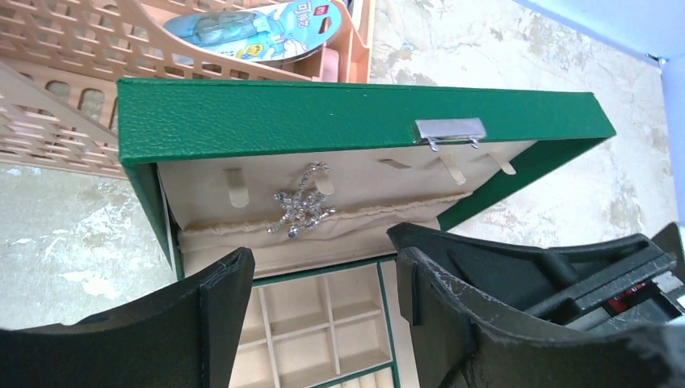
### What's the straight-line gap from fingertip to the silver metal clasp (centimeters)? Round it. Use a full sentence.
The gap from the gripper tips to the silver metal clasp is around 7 centimetres.

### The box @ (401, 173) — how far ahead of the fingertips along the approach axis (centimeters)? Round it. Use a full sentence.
The gripper's remaining advance to be level with the box @ (401, 173) is 7 centimetres.

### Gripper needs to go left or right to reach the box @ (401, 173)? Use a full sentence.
The box @ (401, 173) lies to the gripper's right.

